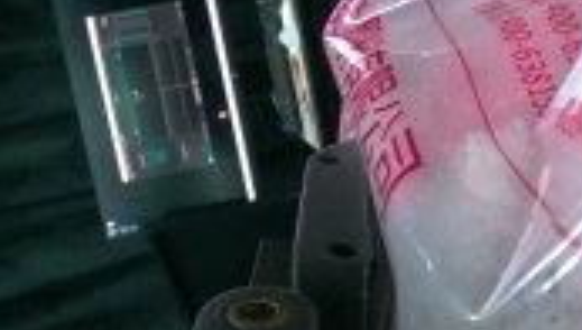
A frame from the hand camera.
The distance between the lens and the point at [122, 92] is 1.87 meters.
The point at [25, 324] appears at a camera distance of 2.50 meters.
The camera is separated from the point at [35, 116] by 2.41 meters.
